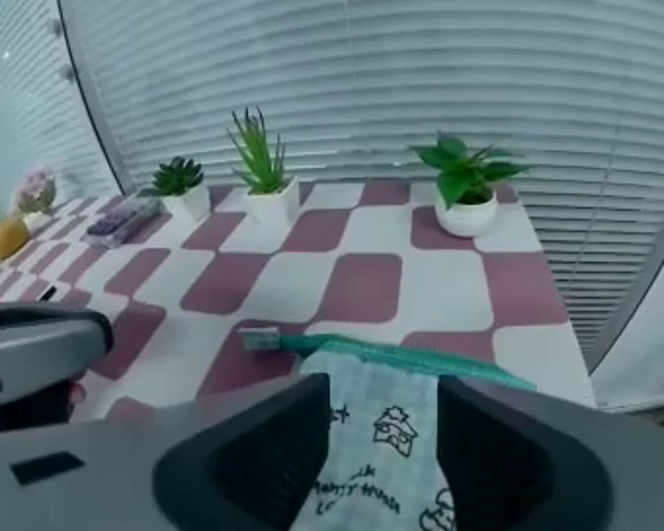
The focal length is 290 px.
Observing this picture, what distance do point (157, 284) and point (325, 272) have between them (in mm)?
190

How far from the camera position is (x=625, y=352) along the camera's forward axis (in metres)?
0.479

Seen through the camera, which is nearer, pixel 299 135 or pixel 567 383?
pixel 567 383

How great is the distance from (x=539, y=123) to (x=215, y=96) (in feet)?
1.574

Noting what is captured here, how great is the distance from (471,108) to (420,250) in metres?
0.216

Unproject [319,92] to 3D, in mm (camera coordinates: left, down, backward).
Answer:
(24, -237, -369)

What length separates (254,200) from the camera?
326 millimetres

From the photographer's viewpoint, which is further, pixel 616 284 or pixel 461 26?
pixel 616 284

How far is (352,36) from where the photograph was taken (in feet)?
1.000

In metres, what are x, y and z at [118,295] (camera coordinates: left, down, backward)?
(0.243, 0.038, -0.308)

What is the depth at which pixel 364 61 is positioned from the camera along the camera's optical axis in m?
0.323

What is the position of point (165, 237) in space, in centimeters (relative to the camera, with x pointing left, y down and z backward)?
(23.0, -3.5, -38.8)

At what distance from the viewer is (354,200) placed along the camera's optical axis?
1.196ft

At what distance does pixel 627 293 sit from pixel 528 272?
1.504 ft

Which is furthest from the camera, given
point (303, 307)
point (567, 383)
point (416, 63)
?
point (416, 63)

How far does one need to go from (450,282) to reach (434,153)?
0.418ft

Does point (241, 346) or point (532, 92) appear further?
point (532, 92)

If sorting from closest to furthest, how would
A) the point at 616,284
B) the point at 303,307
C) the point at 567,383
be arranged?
the point at 567,383
the point at 303,307
the point at 616,284

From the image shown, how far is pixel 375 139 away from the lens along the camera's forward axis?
39.0 centimetres

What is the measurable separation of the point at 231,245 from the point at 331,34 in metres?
0.290

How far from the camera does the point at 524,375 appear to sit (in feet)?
0.517

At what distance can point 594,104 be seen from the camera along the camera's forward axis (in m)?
0.249

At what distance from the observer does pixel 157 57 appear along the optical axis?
0.394 m
